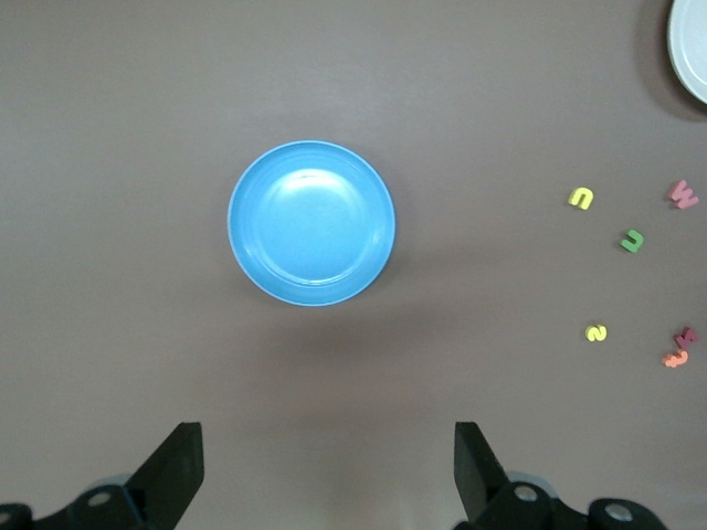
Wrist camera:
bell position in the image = Not in view.
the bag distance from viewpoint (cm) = Not in this picture.
